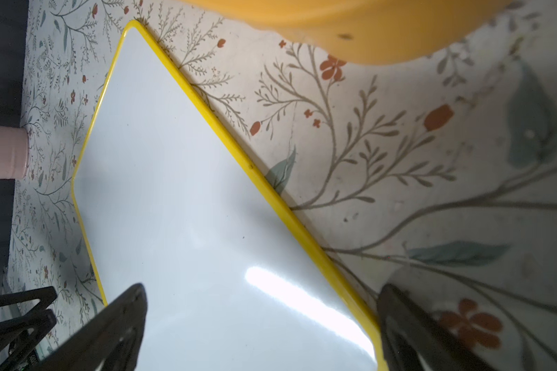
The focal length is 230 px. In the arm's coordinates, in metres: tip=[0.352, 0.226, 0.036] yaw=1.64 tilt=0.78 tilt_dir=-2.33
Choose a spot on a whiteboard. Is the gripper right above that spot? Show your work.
Whiteboard: pixel (183, 228)
Where the gripper would land: (297, 277)
Gap right in the picture ≈ -0.091 m
Gap up in the picture ≈ 0.013 m
Picture right, in the arm's axes = (cos(yaw), sin(yaw)) = (cos(1.64), sin(1.64)) = (-0.069, 0.998)
Picture up, in the arm's axes = (-sin(yaw), cos(yaw)) = (-0.998, -0.069)
Move = gap right × picture right + gap up × picture up = -0.091 × (-0.069, 0.998) + 0.013 × (-0.998, -0.069) = (-0.007, -0.092) m
Target = tip + move = (0.352, 0.226) + (-0.007, -0.092) = (0.345, 0.134) m
Length of the move = √((-0.007)² + (-0.092)²) = 0.092 m
Lined up (within 0.02 m)? 0.092 ≥ 0.02, so no
